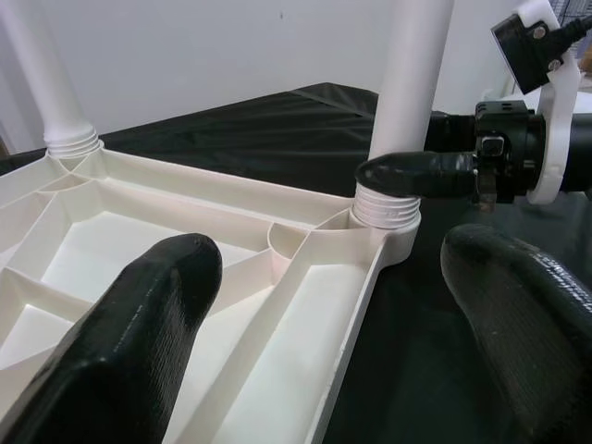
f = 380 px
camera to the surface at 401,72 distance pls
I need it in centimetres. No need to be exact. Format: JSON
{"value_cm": 24}
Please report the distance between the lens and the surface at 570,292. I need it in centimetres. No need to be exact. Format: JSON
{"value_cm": 7}
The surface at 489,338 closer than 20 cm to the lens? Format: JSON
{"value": true}
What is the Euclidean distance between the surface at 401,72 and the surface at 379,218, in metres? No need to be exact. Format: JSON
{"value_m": 0.10}
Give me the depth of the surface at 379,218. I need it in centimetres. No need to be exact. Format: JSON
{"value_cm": 28}
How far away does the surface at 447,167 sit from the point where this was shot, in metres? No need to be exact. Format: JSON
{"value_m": 0.24}
